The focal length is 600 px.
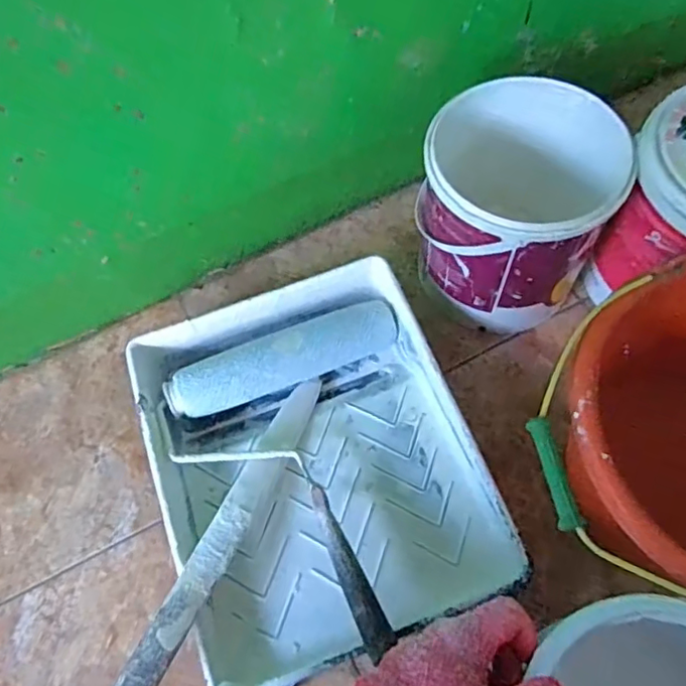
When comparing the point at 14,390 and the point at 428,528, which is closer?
the point at 428,528

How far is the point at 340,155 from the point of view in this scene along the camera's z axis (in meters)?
0.67

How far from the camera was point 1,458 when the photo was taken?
2.099ft

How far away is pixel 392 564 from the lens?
53.2 centimetres

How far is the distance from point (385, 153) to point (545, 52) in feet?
0.69

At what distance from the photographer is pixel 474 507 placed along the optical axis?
0.54 metres

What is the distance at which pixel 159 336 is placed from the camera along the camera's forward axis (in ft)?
2.04

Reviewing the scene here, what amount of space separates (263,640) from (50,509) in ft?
0.87

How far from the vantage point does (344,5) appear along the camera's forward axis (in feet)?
1.72

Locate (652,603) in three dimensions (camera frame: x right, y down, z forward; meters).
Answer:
(0.192, 0.162, 0.369)

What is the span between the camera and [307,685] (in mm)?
518

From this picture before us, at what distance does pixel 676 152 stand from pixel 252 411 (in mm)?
464

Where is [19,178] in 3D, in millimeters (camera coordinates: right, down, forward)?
(-269, -137, 509)

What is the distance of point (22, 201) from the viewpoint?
52.8 centimetres

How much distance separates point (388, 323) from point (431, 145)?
18.7cm

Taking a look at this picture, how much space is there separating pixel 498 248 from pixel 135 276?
38.2 centimetres

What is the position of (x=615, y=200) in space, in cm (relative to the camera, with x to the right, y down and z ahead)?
(23.3, -12.1, 51.5)

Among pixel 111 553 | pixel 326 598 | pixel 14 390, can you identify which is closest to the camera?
pixel 326 598

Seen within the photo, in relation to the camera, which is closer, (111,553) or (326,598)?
(326,598)

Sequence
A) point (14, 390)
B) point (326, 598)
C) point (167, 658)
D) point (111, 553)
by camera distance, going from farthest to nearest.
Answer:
point (14, 390) → point (111, 553) → point (326, 598) → point (167, 658)

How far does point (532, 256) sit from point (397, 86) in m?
0.23

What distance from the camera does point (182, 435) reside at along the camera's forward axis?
0.63 m

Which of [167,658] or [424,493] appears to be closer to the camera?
[167,658]
